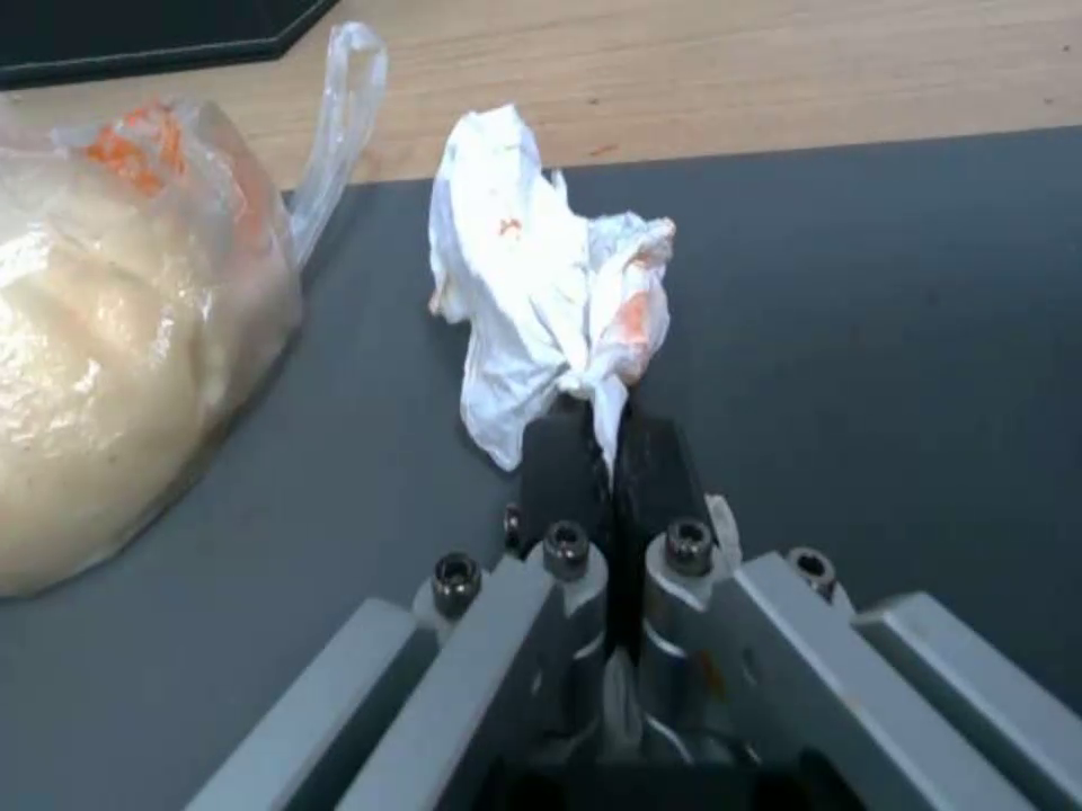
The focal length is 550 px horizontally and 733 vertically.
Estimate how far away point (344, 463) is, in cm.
12.9
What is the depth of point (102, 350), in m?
0.111
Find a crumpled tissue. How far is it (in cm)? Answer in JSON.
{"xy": [552, 292], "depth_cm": 12.8}
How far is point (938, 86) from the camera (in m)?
0.218
